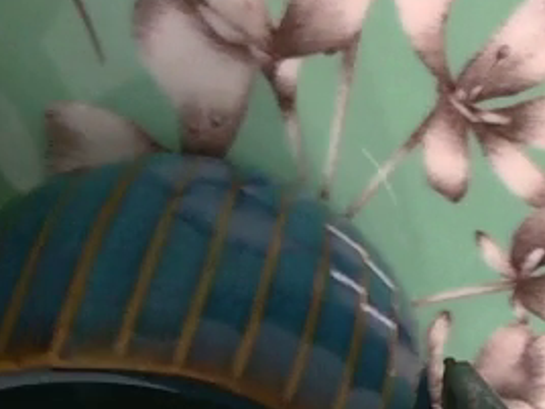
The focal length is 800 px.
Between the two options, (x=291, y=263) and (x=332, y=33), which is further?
(x=332, y=33)

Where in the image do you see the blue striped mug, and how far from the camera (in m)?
(157, 279), 0.101 m

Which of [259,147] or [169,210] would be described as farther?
[259,147]

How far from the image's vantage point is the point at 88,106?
0.146 m

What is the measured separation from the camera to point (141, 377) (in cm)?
9.1

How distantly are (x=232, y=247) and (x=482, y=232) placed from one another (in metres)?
0.061

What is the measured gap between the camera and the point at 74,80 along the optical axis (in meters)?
0.144

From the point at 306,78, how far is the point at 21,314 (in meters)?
0.064

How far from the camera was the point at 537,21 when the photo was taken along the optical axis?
0.425ft

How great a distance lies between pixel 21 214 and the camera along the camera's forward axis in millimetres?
119

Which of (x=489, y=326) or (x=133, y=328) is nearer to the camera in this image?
(x=133, y=328)

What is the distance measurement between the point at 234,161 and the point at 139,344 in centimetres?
6.0

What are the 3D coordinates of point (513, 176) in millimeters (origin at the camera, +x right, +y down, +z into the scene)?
(44, -5, 142)

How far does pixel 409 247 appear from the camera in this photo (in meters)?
0.151

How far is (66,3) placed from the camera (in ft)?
0.454

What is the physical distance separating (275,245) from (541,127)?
58 mm

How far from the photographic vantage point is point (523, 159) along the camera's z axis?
0.140m

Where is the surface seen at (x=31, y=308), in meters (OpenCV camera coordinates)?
(-0.029, 0.013, 0.099)
